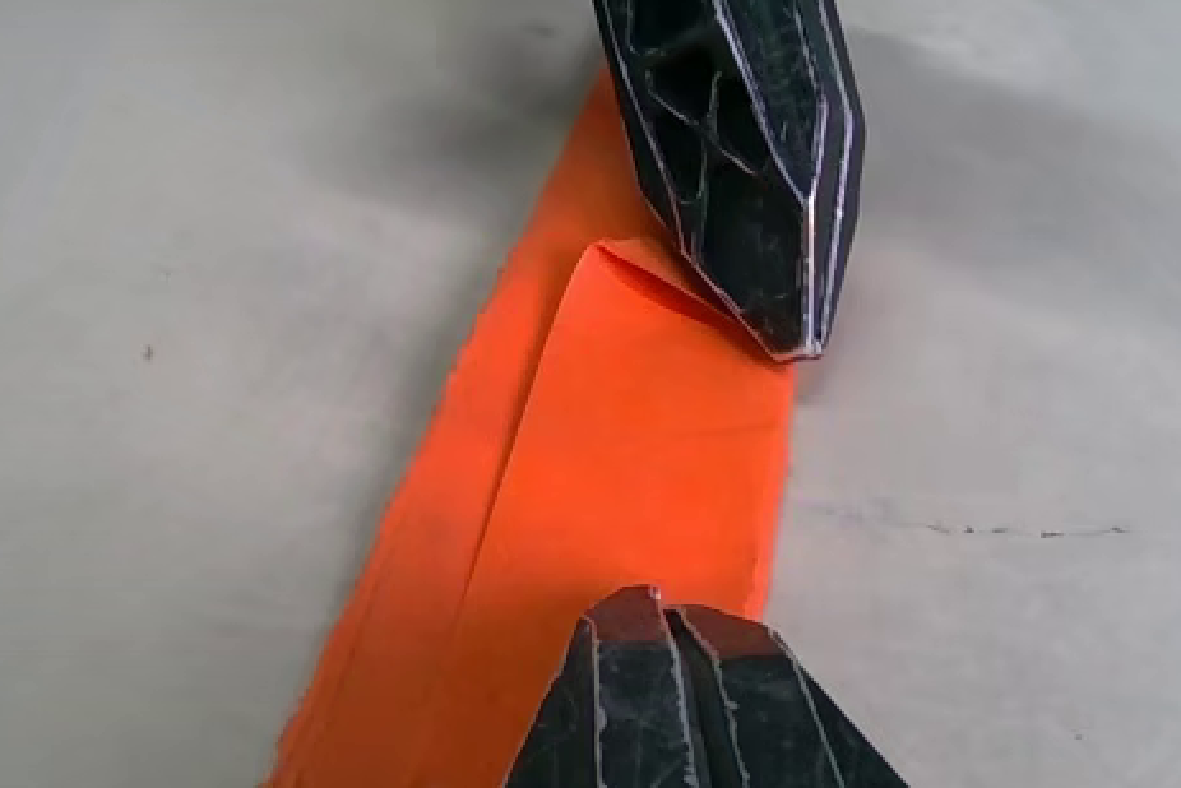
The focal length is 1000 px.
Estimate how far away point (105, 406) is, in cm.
10.9
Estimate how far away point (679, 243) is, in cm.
12.8
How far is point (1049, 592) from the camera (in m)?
0.117
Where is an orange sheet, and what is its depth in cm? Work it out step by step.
Pixel: (603, 452)
Edges: (426, 435), (763, 592)
Apparent size = √((763 - 426)² + (592 - 435)²) = 372 px
Physical size ≈ 4.2 cm
Distance = focal length · physical size / apparent size = 1000 · 4.2 / 372 = 11.3 cm
